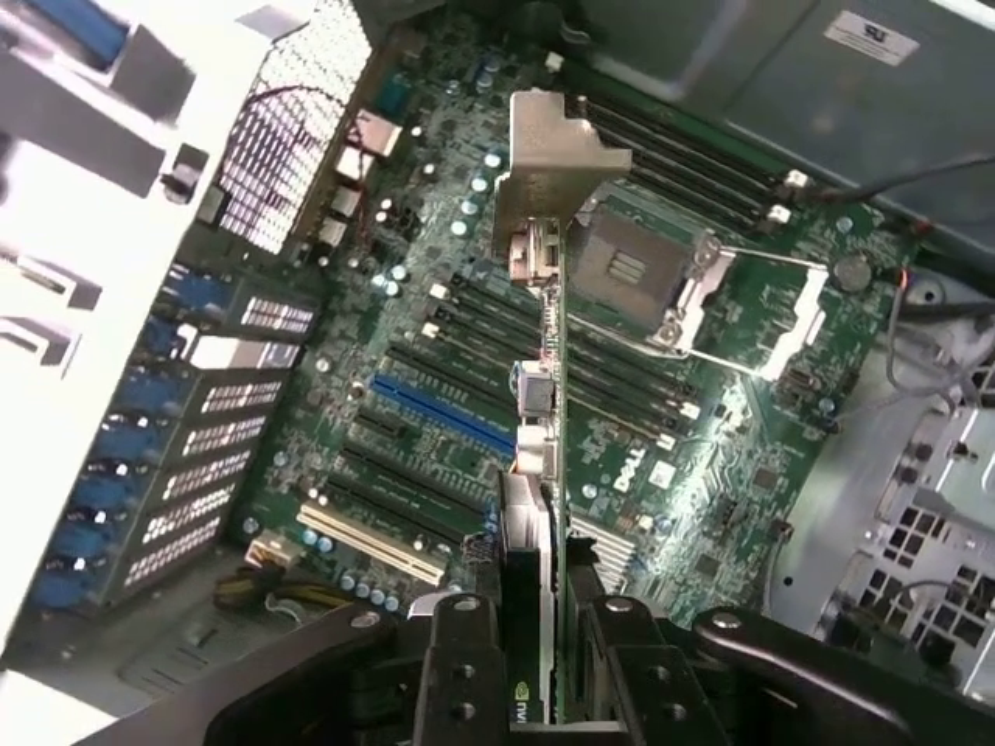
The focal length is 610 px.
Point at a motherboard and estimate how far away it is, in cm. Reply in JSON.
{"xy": [706, 404], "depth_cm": 34.2}
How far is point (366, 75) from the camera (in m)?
0.309
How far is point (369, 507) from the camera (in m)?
0.343
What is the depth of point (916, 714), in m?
0.078
